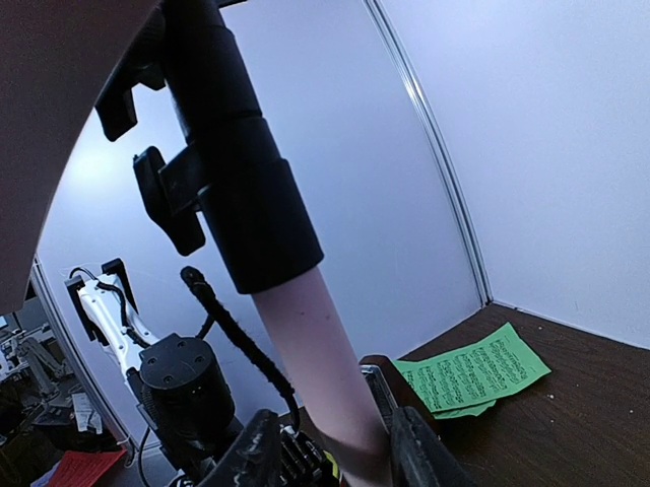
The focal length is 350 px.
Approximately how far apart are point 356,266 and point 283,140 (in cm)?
32.7

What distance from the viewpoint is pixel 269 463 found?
7.2 centimetres

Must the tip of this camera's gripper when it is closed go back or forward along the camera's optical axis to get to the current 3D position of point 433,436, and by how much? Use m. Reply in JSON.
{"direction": "back", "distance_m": 0.020}

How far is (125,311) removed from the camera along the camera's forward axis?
0.355 m

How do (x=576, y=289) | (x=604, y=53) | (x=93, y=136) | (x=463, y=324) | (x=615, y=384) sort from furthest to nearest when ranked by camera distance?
(x=463, y=324), (x=93, y=136), (x=576, y=289), (x=615, y=384), (x=604, y=53)

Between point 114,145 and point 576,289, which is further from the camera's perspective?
point 114,145

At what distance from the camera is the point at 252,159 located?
86 mm

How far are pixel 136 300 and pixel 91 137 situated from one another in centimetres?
38.6

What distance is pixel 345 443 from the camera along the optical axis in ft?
0.289

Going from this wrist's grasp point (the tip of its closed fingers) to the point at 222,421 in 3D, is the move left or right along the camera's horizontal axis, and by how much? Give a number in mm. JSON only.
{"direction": "left", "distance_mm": 79}

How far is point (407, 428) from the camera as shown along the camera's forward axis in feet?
0.250

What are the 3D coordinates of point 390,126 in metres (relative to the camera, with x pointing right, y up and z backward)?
(0.145, 0.274, -0.787)

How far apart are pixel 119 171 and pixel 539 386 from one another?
3.014 feet

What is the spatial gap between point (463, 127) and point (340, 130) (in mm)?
281

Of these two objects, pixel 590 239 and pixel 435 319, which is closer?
pixel 590 239

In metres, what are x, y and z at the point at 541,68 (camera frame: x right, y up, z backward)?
(0.344, 0.280, -0.439)

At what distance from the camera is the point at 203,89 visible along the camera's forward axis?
0.084 m

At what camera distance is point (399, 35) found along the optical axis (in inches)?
30.03

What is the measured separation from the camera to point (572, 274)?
545mm

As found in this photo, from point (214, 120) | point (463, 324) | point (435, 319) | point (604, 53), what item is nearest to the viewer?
point (214, 120)

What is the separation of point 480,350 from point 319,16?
2.800ft

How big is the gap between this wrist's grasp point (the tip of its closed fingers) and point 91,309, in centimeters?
40.4

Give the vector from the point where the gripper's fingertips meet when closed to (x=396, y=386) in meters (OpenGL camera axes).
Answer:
(0.082, -0.127, -0.309)

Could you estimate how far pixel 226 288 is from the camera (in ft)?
2.363

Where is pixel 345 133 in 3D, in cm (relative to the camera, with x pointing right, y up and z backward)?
(3.6, 24.5, -76.2)

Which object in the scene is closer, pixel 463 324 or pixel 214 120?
pixel 214 120

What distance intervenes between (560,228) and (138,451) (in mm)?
1054
